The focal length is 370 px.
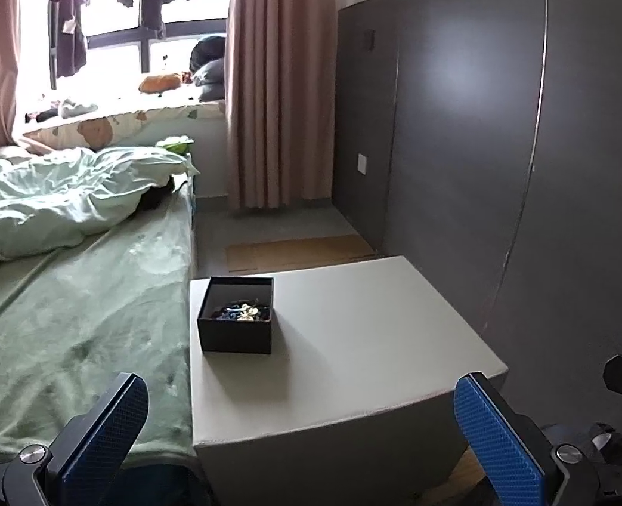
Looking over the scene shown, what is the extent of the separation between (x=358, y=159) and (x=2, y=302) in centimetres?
155.6

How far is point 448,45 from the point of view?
94.6cm

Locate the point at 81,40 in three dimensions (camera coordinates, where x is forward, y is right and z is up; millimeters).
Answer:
(1661, -1396, 1334)

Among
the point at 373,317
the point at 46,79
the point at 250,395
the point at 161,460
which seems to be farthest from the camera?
the point at 46,79

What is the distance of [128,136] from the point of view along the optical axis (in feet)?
5.610

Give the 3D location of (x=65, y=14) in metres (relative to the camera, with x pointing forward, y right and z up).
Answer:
(1.469, -1.431, 1.449)

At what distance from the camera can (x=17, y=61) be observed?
123.7 centimetres

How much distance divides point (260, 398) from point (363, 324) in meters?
0.210

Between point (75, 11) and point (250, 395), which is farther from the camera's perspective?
point (75, 11)

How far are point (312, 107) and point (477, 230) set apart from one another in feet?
3.890

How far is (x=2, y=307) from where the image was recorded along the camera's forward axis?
0.518 m

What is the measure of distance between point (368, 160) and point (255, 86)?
0.666 m

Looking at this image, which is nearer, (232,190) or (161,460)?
(161,460)

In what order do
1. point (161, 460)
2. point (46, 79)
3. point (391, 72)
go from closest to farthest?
point (161, 460) < point (391, 72) < point (46, 79)

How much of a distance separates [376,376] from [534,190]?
0.615 metres

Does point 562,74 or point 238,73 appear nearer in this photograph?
point 562,74

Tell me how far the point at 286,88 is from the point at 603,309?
5.399ft

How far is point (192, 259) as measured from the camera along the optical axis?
2.607 ft

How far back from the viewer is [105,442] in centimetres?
7.8

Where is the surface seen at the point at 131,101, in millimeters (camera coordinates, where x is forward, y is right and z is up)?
(1926, -1089, 941)

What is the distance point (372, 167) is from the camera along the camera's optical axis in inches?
63.07

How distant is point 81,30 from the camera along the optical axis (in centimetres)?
163.5

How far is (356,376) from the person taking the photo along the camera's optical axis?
1.506 feet
